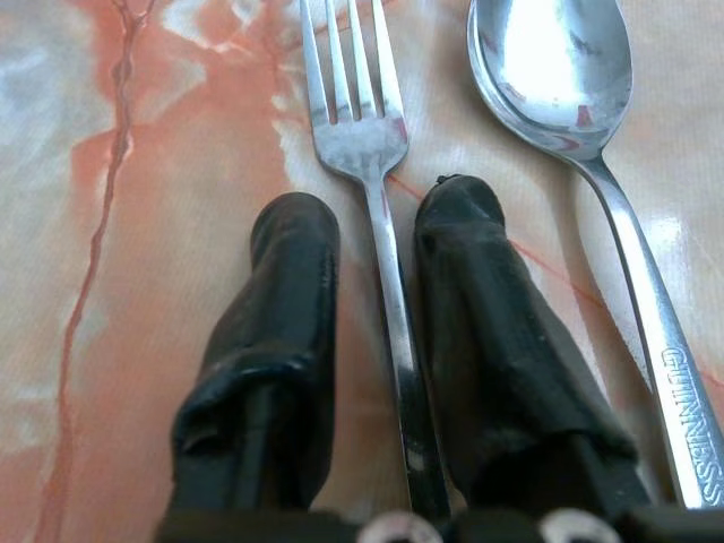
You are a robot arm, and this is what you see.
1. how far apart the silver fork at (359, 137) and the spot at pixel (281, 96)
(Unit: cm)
Somewhere around 2.9 centimeters.
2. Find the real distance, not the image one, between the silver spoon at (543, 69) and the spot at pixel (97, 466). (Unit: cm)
It's about 13.3 centimeters.
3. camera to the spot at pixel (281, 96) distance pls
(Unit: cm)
That's 12.6 centimeters.
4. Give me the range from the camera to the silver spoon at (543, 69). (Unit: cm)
That's 11.5 centimeters.
